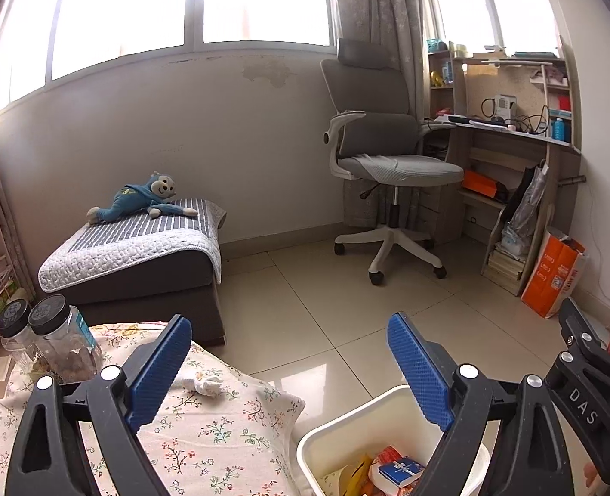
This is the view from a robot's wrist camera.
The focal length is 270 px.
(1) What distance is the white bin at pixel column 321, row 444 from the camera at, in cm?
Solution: About 31 cm
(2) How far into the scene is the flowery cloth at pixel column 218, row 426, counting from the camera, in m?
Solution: About 0.30 m
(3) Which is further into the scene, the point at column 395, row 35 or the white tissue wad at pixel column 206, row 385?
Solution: The point at column 395, row 35
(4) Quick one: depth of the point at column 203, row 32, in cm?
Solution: About 86 cm
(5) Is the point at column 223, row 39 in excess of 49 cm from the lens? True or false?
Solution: True
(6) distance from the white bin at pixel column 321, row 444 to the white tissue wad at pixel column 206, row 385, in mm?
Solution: About 193 mm
